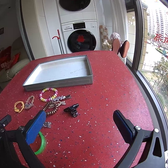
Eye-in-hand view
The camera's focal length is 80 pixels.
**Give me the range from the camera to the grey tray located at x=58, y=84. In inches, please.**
roughly 10.8 inches

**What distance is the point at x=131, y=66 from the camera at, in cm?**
roughly 108.6 centimeters

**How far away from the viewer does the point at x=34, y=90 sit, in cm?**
roughly 28.4 centimeters

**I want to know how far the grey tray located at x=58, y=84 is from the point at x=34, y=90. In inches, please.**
roughly 4.5 inches

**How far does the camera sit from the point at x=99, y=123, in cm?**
roughly 16.9 centimeters

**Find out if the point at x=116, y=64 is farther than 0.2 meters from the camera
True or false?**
true

